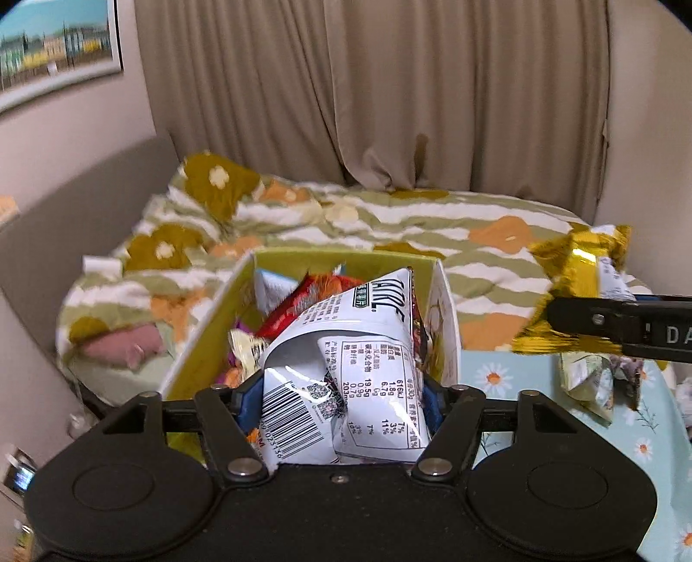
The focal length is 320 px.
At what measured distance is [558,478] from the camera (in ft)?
0.156

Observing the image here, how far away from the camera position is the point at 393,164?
125.7 cm

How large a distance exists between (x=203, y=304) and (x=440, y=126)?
1.093 metres

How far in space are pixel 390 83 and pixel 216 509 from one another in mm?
1344

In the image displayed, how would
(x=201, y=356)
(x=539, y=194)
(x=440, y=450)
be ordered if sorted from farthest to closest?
(x=539, y=194) → (x=201, y=356) → (x=440, y=450)

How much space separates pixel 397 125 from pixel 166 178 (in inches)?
42.25

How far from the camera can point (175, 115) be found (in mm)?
1234

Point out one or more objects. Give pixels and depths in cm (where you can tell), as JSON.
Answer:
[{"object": "white snack bag", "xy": [346, 368]}, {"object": "flowered striped quilt", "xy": [389, 224], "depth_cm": 106.9}, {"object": "yellow-green cardboard box", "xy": [208, 329], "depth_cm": 31.6}, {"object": "light blue daisy cloth", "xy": [519, 376], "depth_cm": 37.5}, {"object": "gold bag", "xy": [575, 293]}]

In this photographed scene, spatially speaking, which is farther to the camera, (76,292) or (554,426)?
(76,292)

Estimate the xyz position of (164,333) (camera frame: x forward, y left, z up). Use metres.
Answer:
(0.718, 0.446, -0.087)

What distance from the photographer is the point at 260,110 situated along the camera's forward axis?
1.228 metres

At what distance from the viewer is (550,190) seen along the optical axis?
1178mm

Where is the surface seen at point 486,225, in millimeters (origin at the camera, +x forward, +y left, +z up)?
(990, -494, 249)

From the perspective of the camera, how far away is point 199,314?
72.5 centimetres

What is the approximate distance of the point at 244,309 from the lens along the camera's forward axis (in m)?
0.388

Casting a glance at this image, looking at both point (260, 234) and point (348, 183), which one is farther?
point (348, 183)

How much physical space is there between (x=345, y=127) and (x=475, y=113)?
56.1 centimetres

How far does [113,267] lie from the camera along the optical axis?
797mm
